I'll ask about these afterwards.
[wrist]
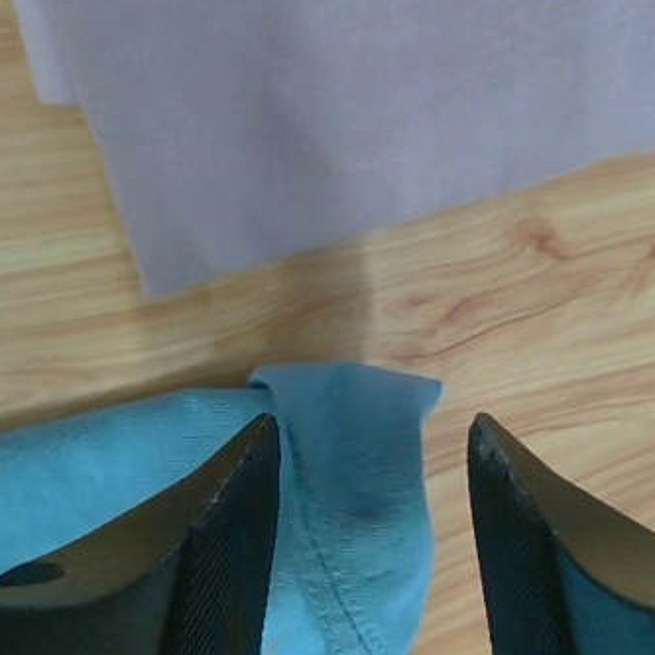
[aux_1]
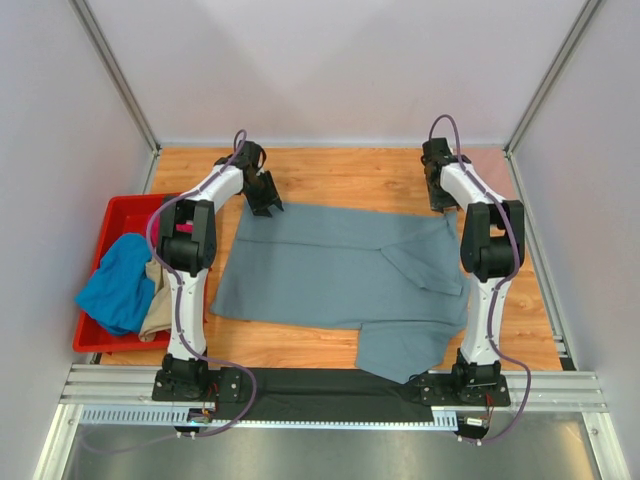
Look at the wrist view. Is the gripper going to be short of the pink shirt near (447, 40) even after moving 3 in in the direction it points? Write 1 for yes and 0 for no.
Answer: 0
